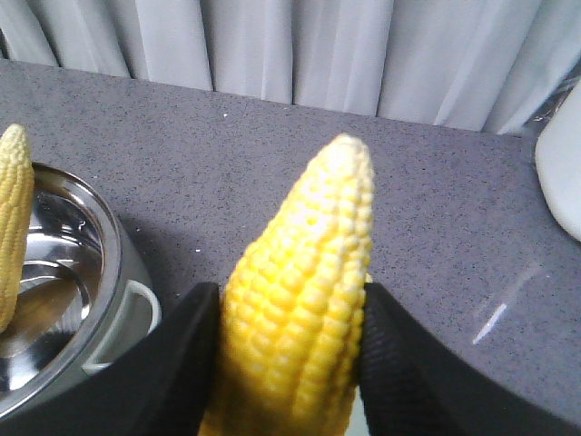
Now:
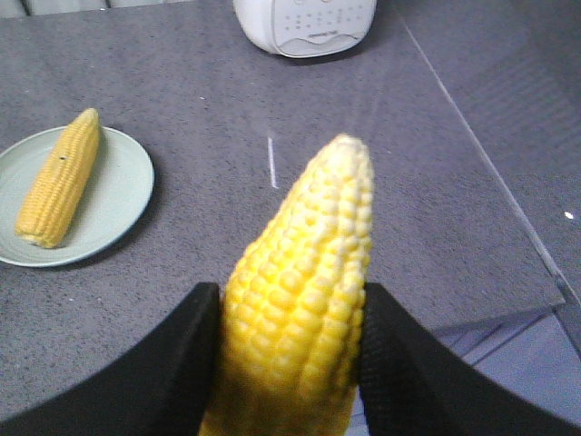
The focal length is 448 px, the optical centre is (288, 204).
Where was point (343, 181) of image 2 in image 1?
moved
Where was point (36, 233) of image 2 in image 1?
out of view
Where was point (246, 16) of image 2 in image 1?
out of view
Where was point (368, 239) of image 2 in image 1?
moved
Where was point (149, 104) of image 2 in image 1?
[416, 254]
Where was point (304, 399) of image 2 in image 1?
moved
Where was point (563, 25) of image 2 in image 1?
out of view
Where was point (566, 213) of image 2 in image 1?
out of view
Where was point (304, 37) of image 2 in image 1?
out of view
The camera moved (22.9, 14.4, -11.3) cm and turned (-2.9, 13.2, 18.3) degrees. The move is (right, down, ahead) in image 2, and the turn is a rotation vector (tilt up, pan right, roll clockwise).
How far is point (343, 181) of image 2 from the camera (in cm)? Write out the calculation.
Match in image 1: it moved, so can't triangulate
Estimated depth ≈ 10.6 cm
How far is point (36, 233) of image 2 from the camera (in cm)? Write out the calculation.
Match in image 1: out of view, so can't triangulate
Estimated depth ≈ 46.5 cm
